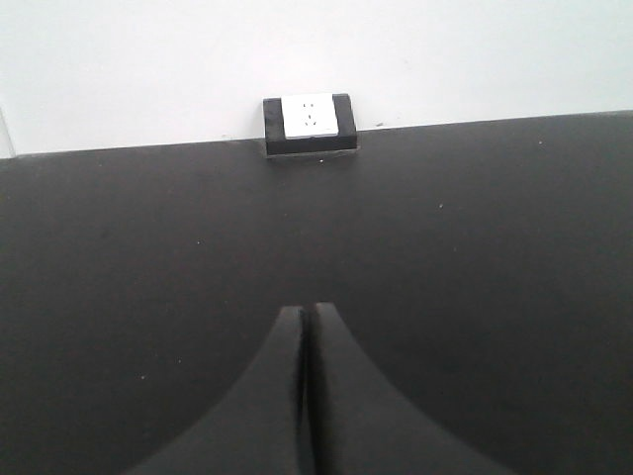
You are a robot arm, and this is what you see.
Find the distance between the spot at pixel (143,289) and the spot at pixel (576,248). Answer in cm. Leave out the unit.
43.5
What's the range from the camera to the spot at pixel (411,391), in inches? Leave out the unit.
13.8
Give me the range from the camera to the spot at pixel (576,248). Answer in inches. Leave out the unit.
19.7
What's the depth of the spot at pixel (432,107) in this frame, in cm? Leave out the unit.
85.2
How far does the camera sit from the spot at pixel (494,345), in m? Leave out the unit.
0.387
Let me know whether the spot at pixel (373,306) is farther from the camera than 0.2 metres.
Yes.
